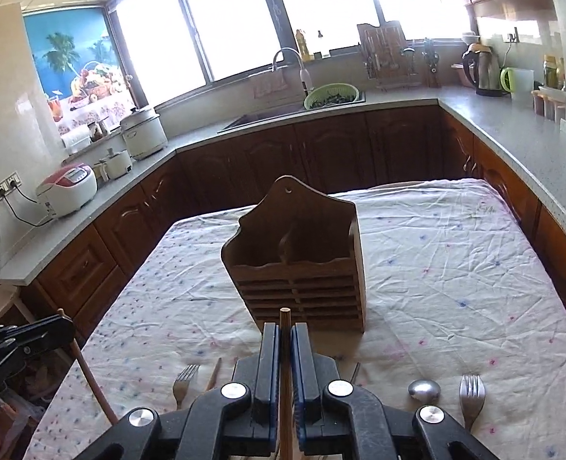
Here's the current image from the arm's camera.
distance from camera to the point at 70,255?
approx. 0.97 m
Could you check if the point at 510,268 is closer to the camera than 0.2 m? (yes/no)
no
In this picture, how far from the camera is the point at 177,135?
approx. 2.20 m
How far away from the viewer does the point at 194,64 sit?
approx. 2.05 m
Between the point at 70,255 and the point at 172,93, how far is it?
approx. 1.77 m
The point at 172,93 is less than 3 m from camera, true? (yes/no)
yes
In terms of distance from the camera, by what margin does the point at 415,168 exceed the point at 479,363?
approx. 1.12 m
